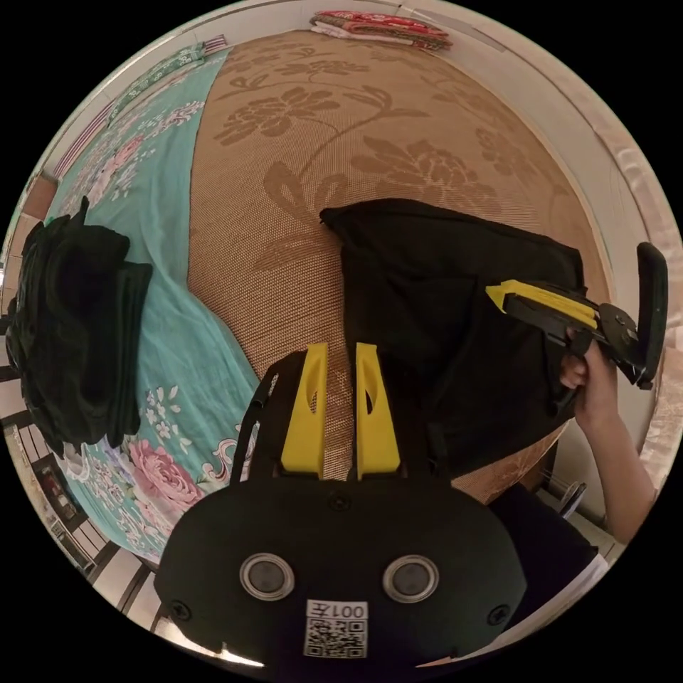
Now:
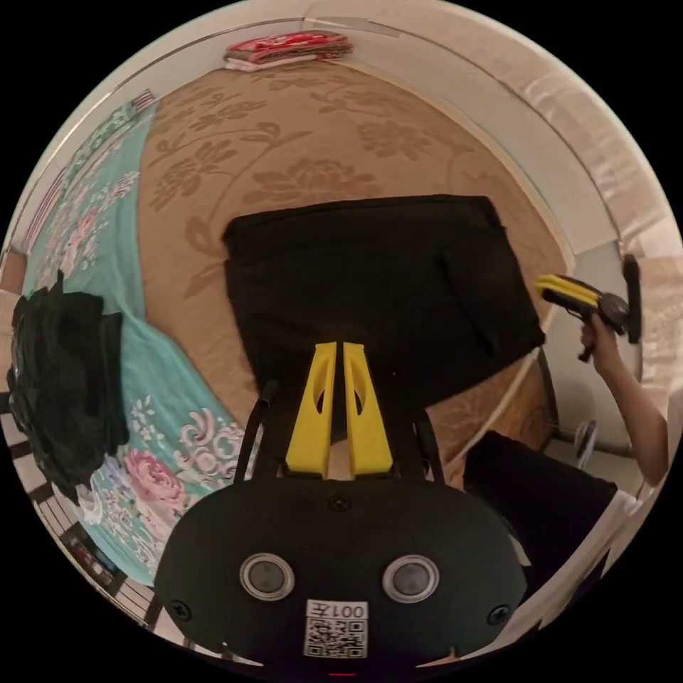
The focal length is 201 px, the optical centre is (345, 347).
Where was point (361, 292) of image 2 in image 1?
[477, 328]
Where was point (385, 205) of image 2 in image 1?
[507, 233]
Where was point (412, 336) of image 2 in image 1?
[505, 386]
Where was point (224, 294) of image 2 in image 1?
[315, 280]
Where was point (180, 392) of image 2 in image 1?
[223, 396]
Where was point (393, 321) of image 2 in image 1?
[495, 368]
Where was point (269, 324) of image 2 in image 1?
[375, 341]
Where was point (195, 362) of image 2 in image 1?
[253, 363]
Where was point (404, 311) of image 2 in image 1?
[506, 358]
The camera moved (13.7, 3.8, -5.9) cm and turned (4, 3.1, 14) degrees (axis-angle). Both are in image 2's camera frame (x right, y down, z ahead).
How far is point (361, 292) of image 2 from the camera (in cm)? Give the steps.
In image 1: (477, 328)
Lens distortion: too large to triangulate
Depth: about 31.6 cm
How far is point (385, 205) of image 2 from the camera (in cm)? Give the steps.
In image 1: (507, 233)
Lens distortion: too large to triangulate
Depth: about 33.7 cm
